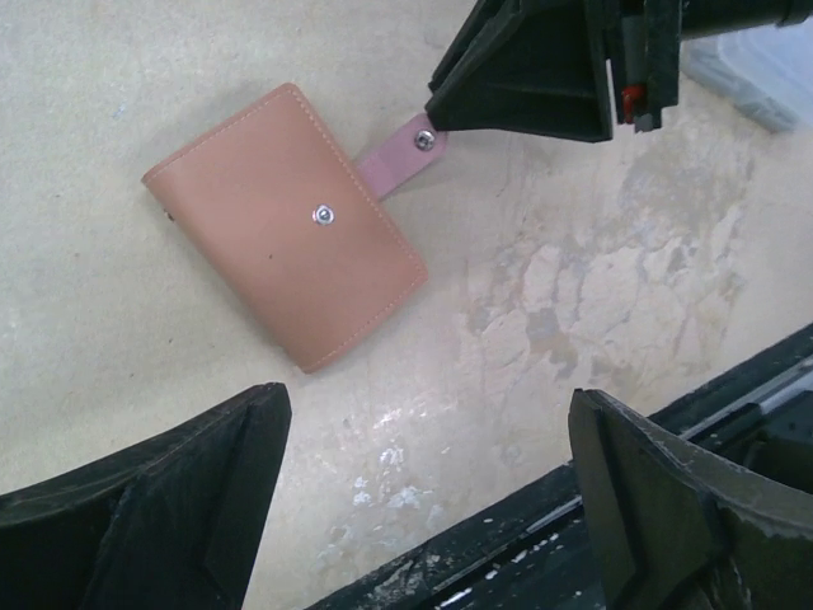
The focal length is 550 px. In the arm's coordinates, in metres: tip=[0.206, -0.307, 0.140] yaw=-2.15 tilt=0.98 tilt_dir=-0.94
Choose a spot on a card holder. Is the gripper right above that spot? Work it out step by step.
Card holder: pixel (263, 191)
Spot straight below the gripper: (320, 373)
Offset right in the picture ≈ -0.028 m
Offset up in the picture ≈ 0.076 m
Picture right, in the arm's axes = (cos(yaw), sin(yaw)) = (cos(-2.15), sin(-2.15)) = (-0.547, -0.837)
Picture up, in the arm's axes = (-sin(yaw), cos(yaw)) = (0.837, -0.547)
Move = offset right × picture right + offset up × picture up = -0.028 × (-0.547, -0.837) + 0.076 × (0.837, -0.547) = (0.079, -0.018) m
New position = tip + move = (0.206, -0.307) + (0.079, -0.018) = (0.285, -0.325) m
Length of the move = √(0.079² + (-0.018)²) = 0.081 m
Lined up (within 0.02 m)? 0.081 ≥ 0.02, so no
